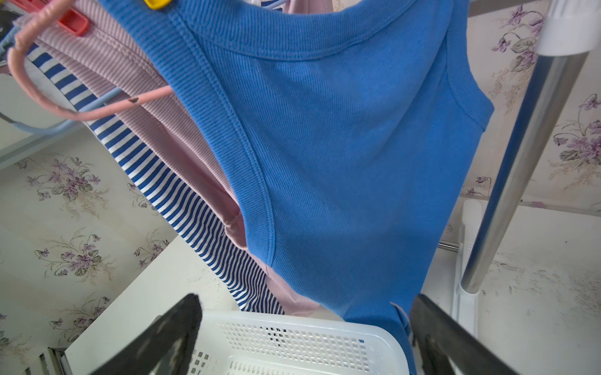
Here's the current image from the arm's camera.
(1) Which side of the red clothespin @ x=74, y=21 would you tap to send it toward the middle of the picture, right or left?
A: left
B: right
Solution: A: left
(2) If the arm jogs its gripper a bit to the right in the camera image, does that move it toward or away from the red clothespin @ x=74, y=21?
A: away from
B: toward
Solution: A: away from
